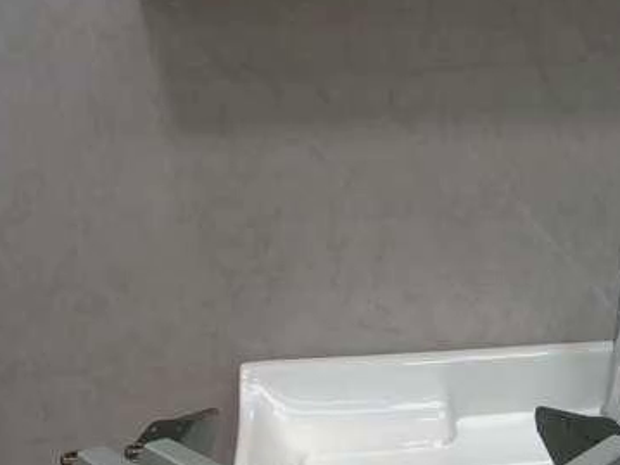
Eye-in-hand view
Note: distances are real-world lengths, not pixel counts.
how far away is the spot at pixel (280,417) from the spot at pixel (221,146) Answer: 272 mm
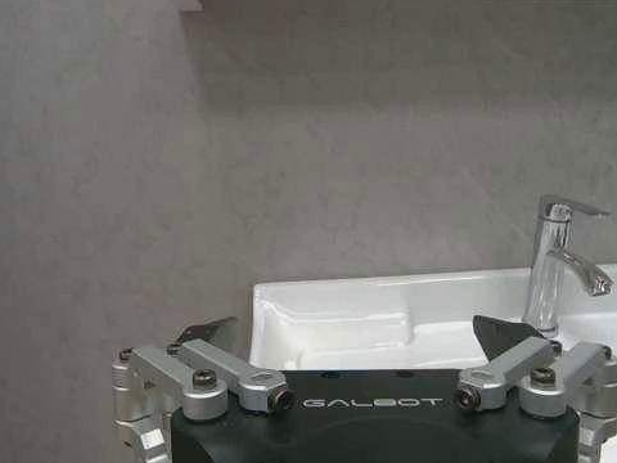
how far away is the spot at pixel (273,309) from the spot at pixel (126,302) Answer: 208 mm
